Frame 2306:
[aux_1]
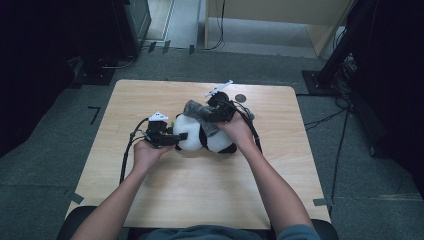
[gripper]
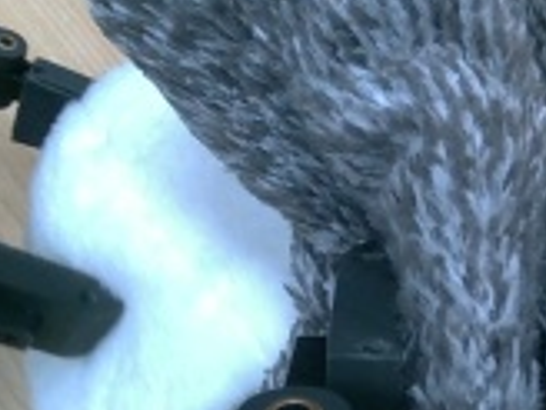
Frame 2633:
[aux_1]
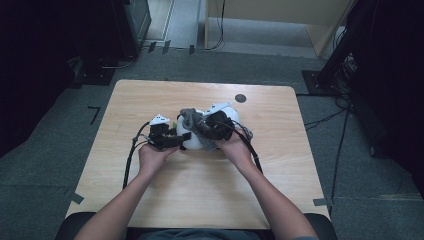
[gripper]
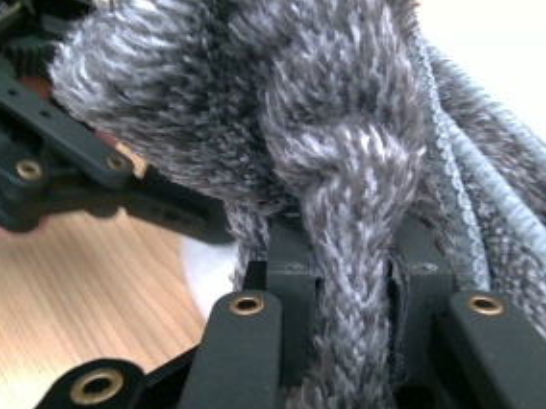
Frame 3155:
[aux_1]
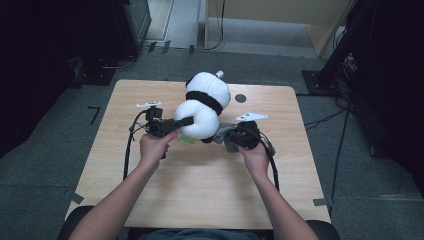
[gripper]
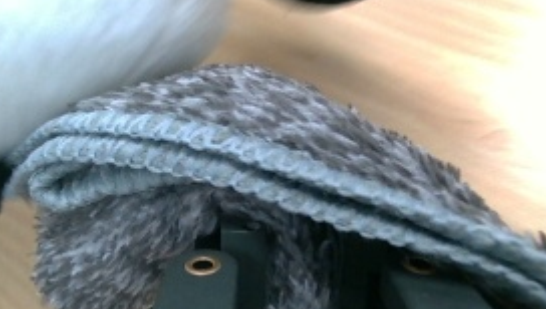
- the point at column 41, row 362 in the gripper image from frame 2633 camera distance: 20.6 centimeters.
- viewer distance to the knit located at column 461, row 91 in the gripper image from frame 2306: 8.5 centimeters.
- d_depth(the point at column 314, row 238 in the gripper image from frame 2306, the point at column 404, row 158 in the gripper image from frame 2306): 2.1 centimeters.
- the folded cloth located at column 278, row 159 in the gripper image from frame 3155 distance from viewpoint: 7.0 centimeters.
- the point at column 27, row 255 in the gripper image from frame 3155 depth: 19.6 centimeters.
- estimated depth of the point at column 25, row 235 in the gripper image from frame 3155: 20.2 centimeters.
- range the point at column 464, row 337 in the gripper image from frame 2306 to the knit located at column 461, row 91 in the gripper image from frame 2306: 2.9 centimeters.
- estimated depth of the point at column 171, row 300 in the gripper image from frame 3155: 6.1 centimeters.
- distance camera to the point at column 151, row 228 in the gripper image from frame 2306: 15.9 centimeters.
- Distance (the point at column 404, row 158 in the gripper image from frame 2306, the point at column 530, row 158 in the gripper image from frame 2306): 1.5 centimeters.
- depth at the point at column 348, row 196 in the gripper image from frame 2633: 7.7 centimeters.
